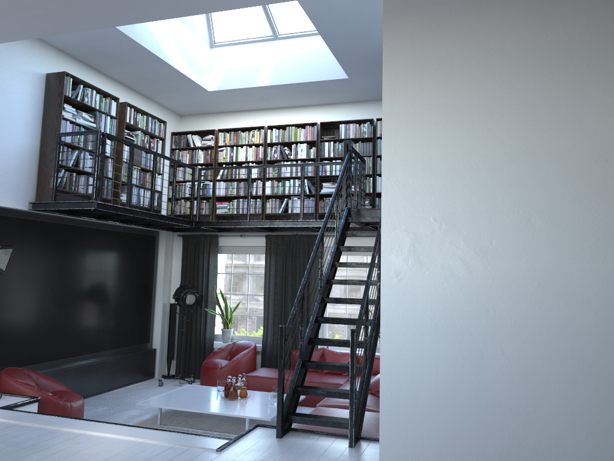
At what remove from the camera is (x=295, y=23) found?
771 centimetres

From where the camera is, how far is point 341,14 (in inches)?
225

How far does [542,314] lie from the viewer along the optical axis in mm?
3142

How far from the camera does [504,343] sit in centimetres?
319

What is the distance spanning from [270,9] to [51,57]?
298 cm

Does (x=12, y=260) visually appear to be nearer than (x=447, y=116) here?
No

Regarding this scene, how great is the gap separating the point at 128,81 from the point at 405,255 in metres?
5.95

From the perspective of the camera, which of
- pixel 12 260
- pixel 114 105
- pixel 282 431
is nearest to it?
pixel 282 431

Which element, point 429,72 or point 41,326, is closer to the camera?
point 429,72

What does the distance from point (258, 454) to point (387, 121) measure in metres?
2.43

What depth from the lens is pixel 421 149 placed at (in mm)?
3490

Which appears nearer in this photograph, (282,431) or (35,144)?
(282,431)

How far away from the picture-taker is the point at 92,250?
752 cm

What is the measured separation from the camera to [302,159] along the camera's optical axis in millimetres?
8486

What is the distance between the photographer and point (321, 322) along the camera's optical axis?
4.89 m

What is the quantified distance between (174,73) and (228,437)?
484 cm

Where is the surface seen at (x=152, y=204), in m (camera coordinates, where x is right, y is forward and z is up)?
(-2.07, 7.12, 0.06)

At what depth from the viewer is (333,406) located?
576cm

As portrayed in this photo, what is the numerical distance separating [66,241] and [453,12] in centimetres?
571

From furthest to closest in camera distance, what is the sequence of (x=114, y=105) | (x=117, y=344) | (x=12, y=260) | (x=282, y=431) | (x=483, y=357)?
1. (x=117, y=344)
2. (x=114, y=105)
3. (x=12, y=260)
4. (x=282, y=431)
5. (x=483, y=357)

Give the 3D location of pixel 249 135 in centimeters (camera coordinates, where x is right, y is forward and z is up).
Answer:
(-95, 879, 121)

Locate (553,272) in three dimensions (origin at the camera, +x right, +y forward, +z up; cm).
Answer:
(146, 315, -37)

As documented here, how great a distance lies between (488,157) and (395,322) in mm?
1200
